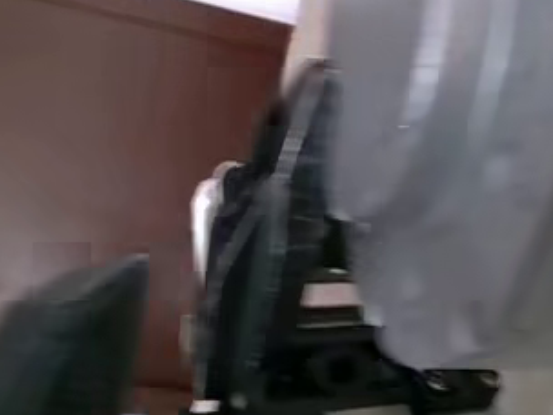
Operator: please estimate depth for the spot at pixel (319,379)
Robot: Somewhere near 5.9 inches.
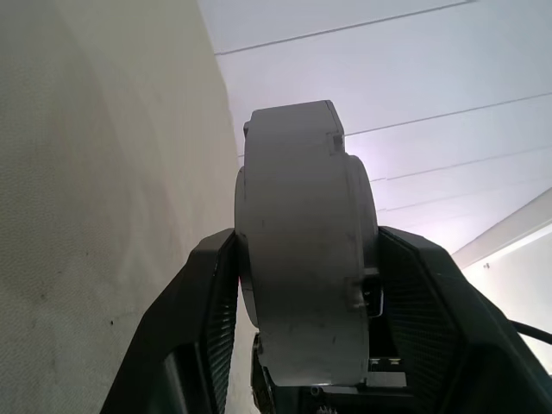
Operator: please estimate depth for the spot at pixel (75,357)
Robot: Somewhere near 4.0 inches.
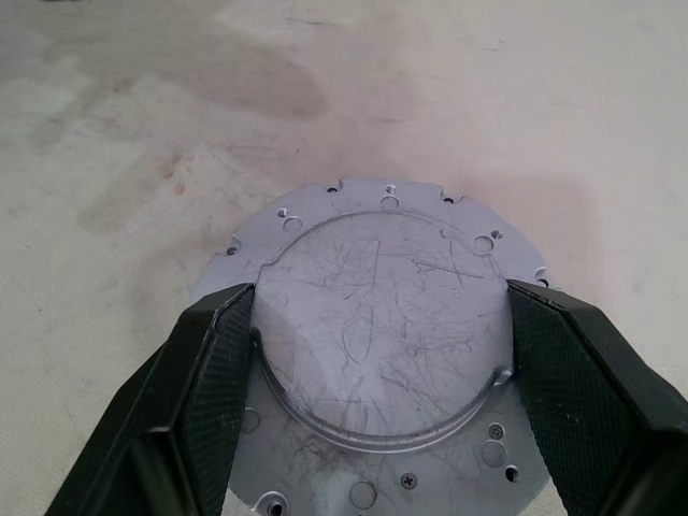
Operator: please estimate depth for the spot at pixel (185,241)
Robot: Somewhere near 5.6 inches.
